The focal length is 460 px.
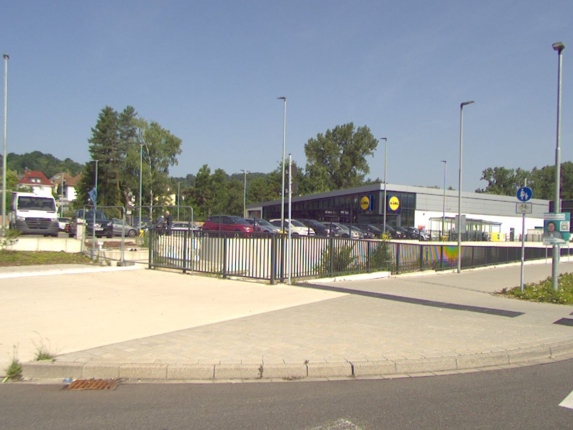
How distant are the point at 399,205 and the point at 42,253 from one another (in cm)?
4993

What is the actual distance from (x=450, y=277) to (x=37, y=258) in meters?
15.5

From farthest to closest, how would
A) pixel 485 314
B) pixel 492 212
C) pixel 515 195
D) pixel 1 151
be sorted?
pixel 492 212 > pixel 1 151 > pixel 515 195 > pixel 485 314

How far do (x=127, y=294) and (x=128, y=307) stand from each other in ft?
5.39

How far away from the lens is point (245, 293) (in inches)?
398

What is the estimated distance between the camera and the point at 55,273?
12593mm

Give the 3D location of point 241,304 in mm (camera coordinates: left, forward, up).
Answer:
(864, 8714, -1646)

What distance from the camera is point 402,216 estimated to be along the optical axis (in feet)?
202

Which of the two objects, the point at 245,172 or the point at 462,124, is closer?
the point at 462,124

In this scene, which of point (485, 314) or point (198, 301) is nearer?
point (485, 314)

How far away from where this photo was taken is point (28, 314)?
713 cm

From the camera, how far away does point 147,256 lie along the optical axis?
60.3 ft

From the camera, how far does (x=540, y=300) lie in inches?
441

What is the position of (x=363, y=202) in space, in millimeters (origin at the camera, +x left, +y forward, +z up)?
(-10103, 61214, 1494)

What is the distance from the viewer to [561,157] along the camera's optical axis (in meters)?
12.9

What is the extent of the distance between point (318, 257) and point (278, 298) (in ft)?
64.1

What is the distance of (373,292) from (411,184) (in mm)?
53812

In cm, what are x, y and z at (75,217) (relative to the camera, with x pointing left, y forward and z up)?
(837, 1787, -11)

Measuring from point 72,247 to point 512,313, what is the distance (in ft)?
51.5

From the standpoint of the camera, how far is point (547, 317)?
27.3 ft

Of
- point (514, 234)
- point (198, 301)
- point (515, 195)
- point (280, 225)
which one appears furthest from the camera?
point (514, 234)

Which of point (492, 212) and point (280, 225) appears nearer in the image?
point (280, 225)

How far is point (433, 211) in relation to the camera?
64.7m
